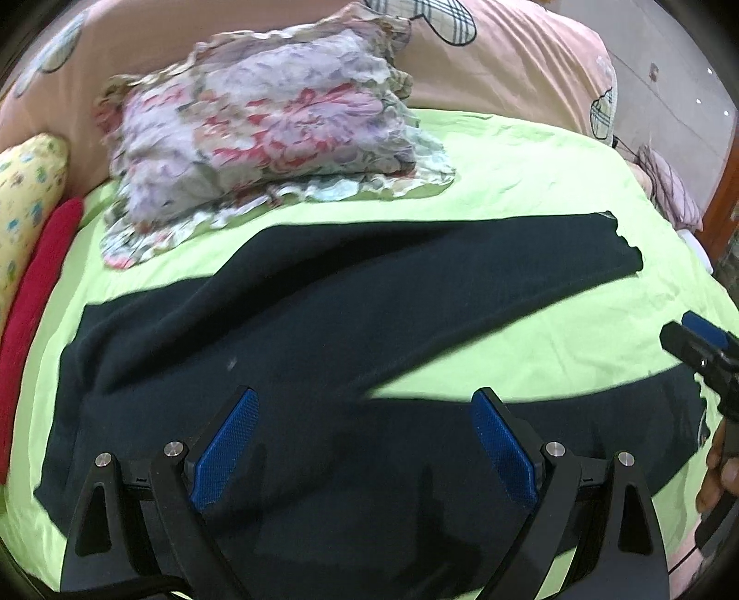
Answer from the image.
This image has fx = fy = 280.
Say whether point [295, 544] is located less than 2 inches from the camera that shot this.
1. No
2. Yes
-> 1.
distance camera point [386, 547]
1. 3.0 inches
2. 12.4 inches
3. 7.7 inches
4. 4.8 inches
-> 4.
Are the camera and point [208, 193] separated by more than 20 inches?
1. Yes
2. No
-> 2.
Distance, point [571, 202] to point [524, 193]?
1. 5.4 inches
2. 3.4 inches
-> 2.
